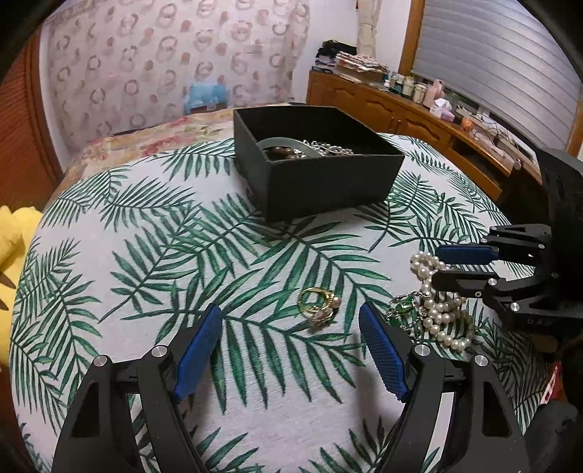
What's the distance to the surface at [268, 354] from the camera position?
Options: 11.5 cm | 22.8 cm
Answer: 11.5 cm
What's the distance to the surface at [415, 397] from the camera position?
Options: 5.0 cm | 8.7 cm
Answer: 5.0 cm
What's the distance to the surface at [403, 219] from the camera position?
Options: 20.1 cm | 62.6 cm | 110.5 cm | 35.5 cm
Answer: 20.1 cm
What's the distance to the surface at [188, 68] from the camera position?
Options: 125.3 cm | 74.7 cm
Answer: 125.3 cm
